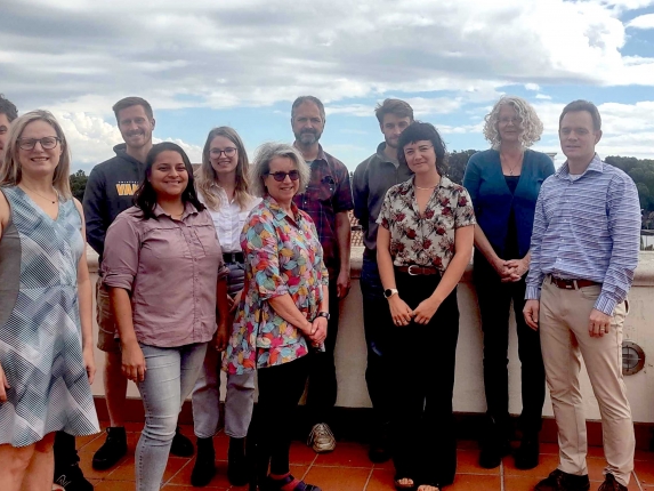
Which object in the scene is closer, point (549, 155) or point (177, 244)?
point (177, 244)

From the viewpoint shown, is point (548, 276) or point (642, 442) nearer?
point (548, 276)

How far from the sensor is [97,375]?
154 inches

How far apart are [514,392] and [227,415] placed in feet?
5.19

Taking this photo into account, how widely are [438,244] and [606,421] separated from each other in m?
1.06

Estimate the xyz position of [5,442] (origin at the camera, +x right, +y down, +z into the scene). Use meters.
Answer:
(-1.04, 0.64, 2.09)

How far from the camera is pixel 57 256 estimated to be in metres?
2.17

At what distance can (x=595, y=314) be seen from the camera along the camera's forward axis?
8.55 feet

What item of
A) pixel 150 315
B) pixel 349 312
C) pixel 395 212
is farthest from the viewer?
pixel 349 312

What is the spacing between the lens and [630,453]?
276cm

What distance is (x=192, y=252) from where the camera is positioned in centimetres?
251

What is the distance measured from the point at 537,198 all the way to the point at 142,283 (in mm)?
1869

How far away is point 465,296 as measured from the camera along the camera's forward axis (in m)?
3.53

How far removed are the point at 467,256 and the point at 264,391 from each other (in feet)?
3.47

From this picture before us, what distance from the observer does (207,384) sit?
10.1ft

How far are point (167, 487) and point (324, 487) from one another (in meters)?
0.75

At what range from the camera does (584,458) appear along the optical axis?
9.53 ft

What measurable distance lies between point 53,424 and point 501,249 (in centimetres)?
210

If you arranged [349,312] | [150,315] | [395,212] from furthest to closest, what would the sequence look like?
[349,312] → [395,212] → [150,315]

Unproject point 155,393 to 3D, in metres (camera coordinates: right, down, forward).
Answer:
(-0.65, 0.56, 2.44)

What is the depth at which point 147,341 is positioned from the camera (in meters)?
2.44

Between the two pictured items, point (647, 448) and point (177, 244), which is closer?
point (177, 244)

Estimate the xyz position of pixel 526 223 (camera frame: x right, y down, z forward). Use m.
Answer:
(0.97, -0.11, 3.08)
